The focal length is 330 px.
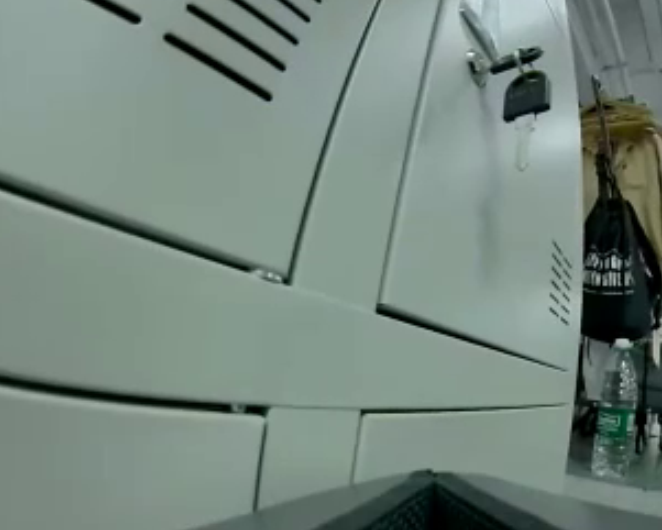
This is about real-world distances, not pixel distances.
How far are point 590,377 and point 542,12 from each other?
1193mm

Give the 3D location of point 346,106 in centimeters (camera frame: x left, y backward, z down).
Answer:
(-0.3, -10.2, -4.9)

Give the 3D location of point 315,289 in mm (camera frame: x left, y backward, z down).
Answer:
(4, -90, 6)

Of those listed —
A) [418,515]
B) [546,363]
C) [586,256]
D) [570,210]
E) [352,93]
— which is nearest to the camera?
[418,515]

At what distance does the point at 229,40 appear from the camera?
0.080m

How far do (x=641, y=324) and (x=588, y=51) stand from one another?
4.980 m

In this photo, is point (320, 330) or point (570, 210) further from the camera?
point (570, 210)

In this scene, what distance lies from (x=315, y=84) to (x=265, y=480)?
0.107m

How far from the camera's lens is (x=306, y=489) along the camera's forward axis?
79 millimetres

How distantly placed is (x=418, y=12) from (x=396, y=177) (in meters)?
0.087

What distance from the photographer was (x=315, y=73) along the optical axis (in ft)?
0.313

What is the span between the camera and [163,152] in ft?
0.230

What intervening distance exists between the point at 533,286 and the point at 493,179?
0.082 m

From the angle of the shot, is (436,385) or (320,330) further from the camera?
(436,385)

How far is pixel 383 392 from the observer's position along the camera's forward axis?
0.330ft

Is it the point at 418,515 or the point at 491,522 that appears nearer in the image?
the point at 491,522

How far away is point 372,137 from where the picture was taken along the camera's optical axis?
0.107m

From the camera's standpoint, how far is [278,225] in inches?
3.35

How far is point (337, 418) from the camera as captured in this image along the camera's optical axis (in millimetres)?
89

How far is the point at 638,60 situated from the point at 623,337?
5.573 meters

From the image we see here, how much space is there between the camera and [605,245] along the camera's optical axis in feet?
2.369

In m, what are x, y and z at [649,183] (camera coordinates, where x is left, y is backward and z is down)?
(-1.257, -0.951, -0.392)

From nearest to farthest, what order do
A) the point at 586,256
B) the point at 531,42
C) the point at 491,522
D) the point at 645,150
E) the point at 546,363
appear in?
the point at 491,522 < the point at 546,363 < the point at 531,42 < the point at 586,256 < the point at 645,150
